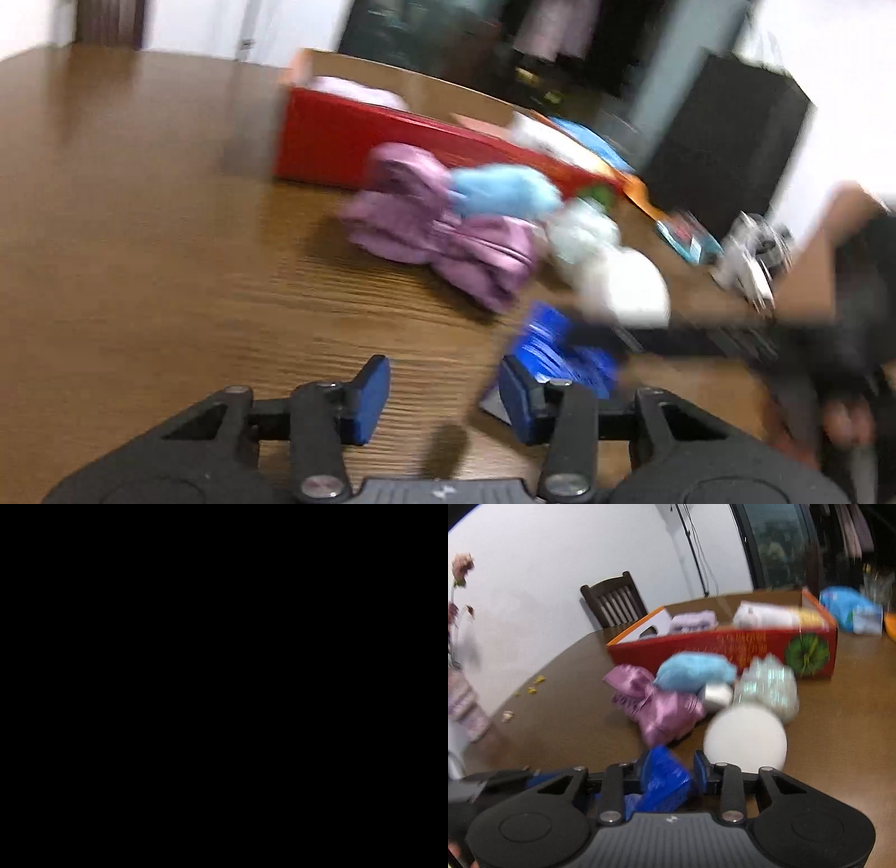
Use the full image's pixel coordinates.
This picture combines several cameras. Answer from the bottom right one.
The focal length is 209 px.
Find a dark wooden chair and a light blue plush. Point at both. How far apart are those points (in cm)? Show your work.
Dark wooden chair: pixel (616, 599), depth: about 97.9 cm
Light blue plush: pixel (694, 671), depth: about 19.2 cm
Difference in the image plane: about 62.7 cm
Depth difference = 97.9 - 19.2 = 78.7 cm
Distance = sqrt(difference in the image plane^2 + depth difference^2) = sqrt(62.7^2 + 78.7^2) = 100.6 cm
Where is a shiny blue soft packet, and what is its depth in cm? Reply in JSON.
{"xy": [663, 781], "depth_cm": 12.8}
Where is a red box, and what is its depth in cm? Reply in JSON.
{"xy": [728, 647], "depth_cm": 23.6}
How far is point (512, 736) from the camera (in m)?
0.350
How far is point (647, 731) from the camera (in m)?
0.192
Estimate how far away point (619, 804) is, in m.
0.065
